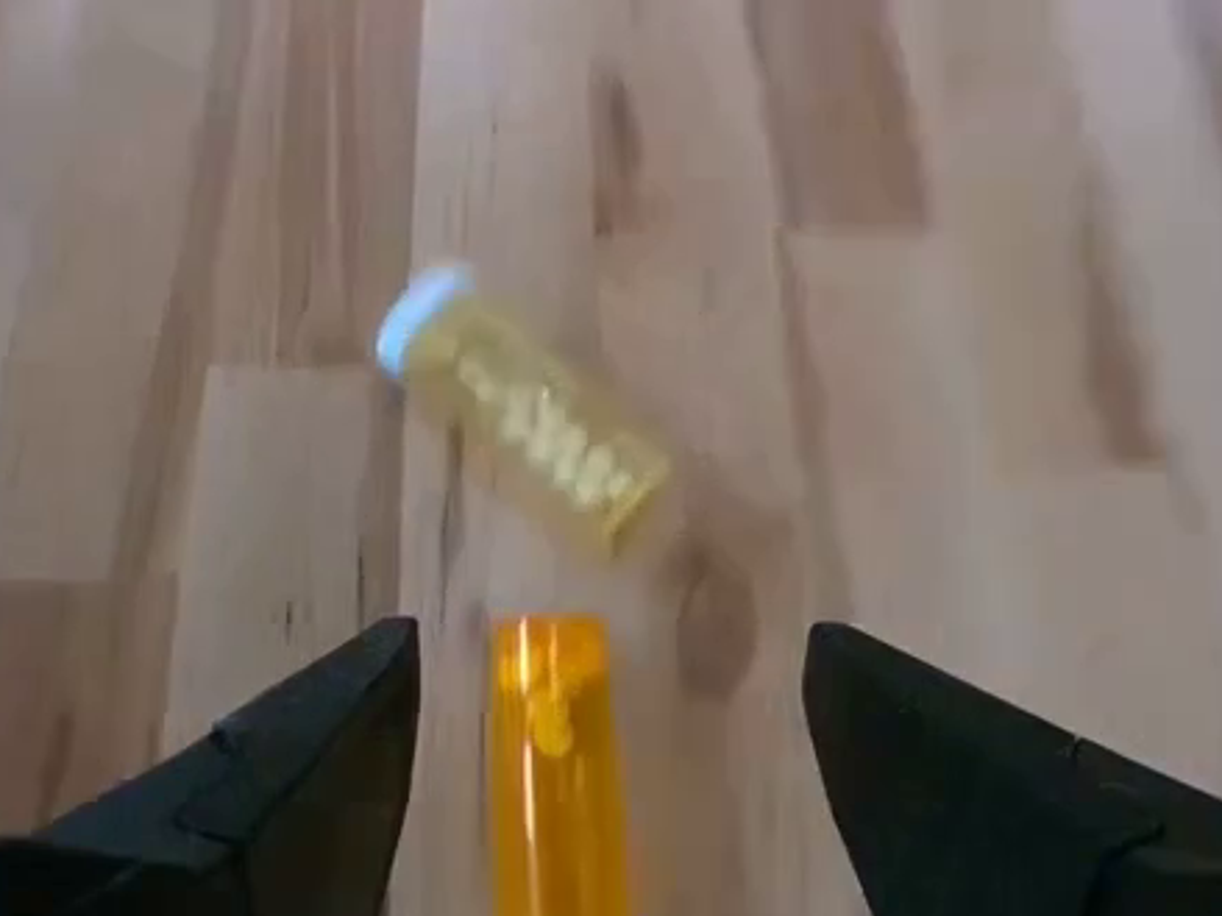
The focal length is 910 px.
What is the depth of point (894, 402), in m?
0.212
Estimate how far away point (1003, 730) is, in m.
0.075
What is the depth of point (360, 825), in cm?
8.1
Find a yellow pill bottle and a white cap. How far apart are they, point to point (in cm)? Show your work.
Yellow pill bottle: pixel (577, 463), depth ≈ 19.6 cm
White cap: pixel (441, 288), depth ≈ 18.2 cm
Offset across the image ≈ 4.5 cm
Depth offset = 19.6 - 18.2 = 1.4 cm
Distance = √(offset across the image² + depth offset²) = √(4.5² + 1.4²) = 4.7 cm
